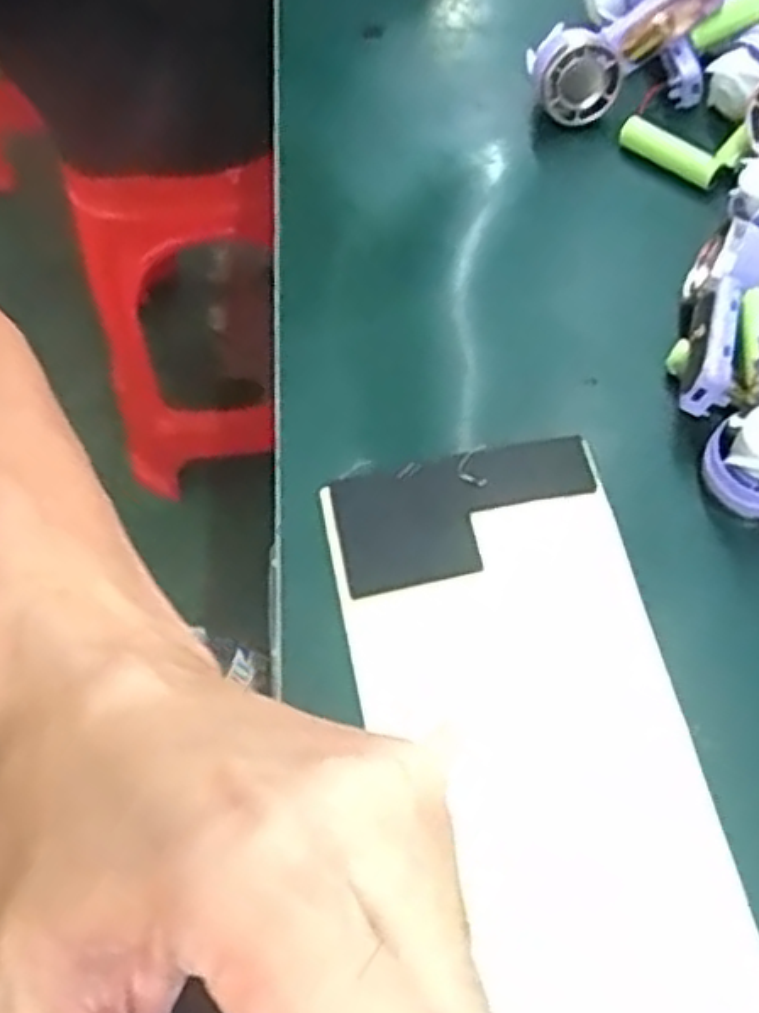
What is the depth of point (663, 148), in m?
0.471
